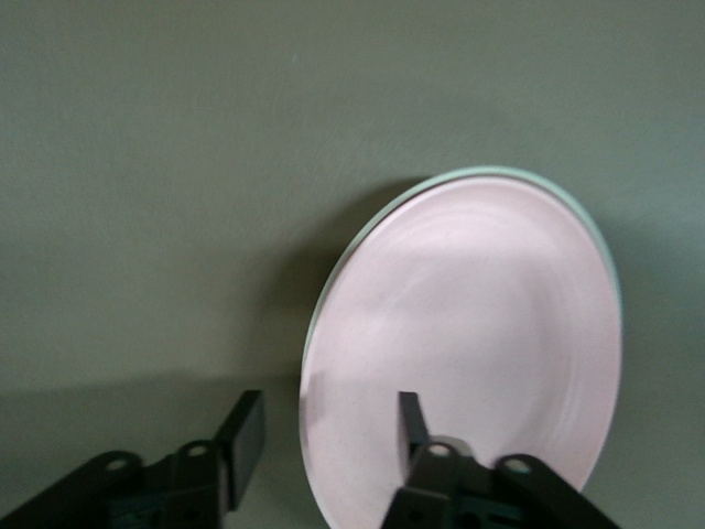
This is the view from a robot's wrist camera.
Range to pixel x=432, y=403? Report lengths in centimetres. The depth is 22.0 cm.
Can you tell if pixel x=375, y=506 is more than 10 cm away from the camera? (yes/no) Yes.
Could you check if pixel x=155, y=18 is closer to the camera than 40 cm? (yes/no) Yes.
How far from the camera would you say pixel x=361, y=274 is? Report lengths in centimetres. 19.5 cm.
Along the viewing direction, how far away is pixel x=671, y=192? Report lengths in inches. Pixel x=671, y=192 sits about 11.5 in away.
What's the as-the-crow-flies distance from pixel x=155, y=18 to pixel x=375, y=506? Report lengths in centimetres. Around 23.2 cm.
